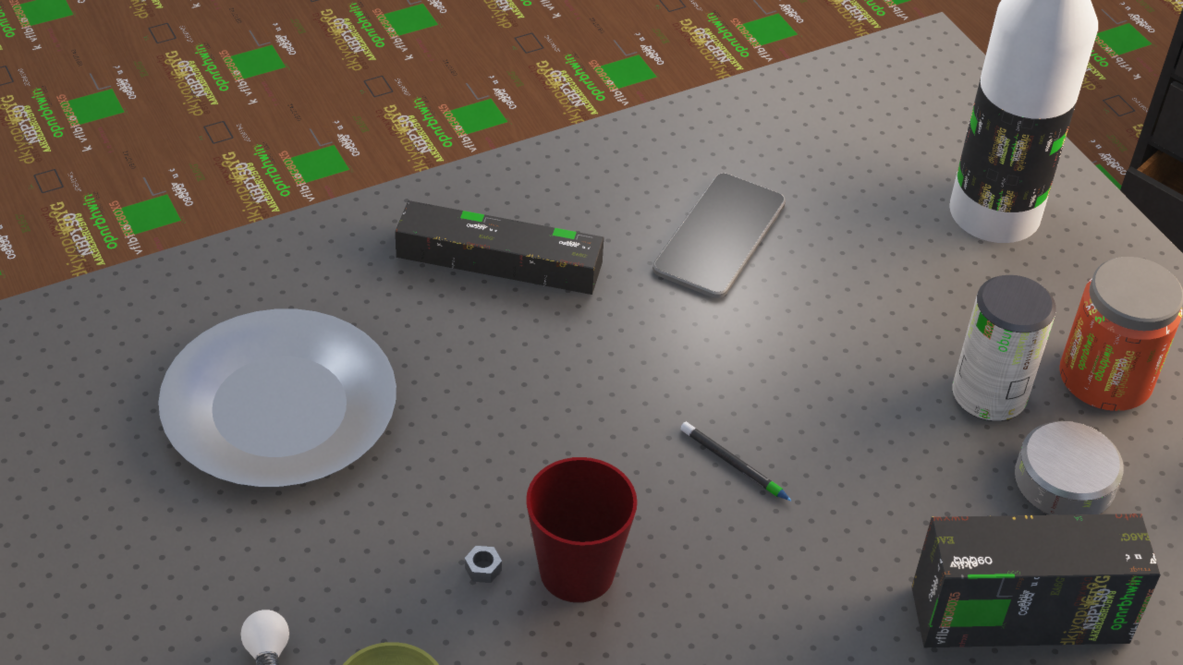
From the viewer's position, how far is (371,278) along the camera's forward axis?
1.755 metres

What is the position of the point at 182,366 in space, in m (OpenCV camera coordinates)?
(-0.351, 0.029, 1.651)

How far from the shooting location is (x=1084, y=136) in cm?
321.7

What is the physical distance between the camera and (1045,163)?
1.755 metres

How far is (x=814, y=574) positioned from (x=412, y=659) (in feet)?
1.091

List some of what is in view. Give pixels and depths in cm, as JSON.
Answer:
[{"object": "box", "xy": [1033, 580], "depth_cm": 144.7}, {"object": "nut", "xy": [481, 556], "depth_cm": 154.2}]

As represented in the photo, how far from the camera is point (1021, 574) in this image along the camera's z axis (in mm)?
1444

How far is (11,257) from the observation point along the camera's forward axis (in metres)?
2.919

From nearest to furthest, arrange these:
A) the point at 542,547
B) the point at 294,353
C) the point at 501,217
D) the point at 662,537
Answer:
the point at 542,547
the point at 662,537
the point at 294,353
the point at 501,217

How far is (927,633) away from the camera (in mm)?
1495

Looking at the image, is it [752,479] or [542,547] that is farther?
[752,479]

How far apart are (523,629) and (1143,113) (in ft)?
6.917

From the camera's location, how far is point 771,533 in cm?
157.8

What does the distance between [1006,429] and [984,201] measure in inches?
9.58

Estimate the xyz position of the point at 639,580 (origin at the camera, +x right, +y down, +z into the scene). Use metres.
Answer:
(0.038, 0.199, 1.540)

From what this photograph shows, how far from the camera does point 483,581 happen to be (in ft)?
5.022

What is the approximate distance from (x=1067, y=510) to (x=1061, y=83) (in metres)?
0.377

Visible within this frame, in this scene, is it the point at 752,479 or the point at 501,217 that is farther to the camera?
the point at 501,217
